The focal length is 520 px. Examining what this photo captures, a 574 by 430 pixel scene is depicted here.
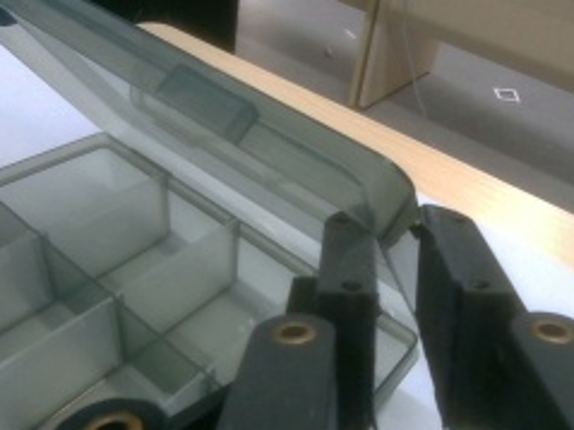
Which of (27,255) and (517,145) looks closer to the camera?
(27,255)

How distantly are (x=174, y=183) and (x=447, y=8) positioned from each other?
4.840 ft

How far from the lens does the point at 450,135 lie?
176.5 cm

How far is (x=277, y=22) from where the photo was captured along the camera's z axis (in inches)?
92.96

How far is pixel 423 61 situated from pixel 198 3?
1070 mm

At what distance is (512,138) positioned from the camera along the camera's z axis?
71.38 inches

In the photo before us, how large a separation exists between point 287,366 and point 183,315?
0.623 ft

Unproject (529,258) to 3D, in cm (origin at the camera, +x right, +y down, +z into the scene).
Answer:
(14.7, 2.6, 30.1)

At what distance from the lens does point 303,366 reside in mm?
61

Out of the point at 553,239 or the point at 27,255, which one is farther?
the point at 553,239

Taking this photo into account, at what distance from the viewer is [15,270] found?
8.66 inches

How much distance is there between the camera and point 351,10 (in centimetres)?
260.5

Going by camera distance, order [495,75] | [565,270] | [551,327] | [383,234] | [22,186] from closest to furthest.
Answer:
[551,327] < [383,234] < [22,186] < [565,270] < [495,75]

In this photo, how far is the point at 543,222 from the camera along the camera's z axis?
36.5 centimetres

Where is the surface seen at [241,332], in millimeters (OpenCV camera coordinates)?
(-20, 53, 240)

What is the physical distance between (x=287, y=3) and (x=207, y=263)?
100.85 inches

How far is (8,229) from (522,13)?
4.867 feet

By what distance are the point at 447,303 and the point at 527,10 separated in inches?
60.90

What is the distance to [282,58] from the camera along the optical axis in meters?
2.076

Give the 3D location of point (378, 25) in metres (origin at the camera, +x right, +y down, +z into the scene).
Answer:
(0.296, -0.611, 1.655)

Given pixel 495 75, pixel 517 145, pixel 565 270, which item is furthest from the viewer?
pixel 495 75

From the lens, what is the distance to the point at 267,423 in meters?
0.052

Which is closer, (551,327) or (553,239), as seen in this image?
(551,327)
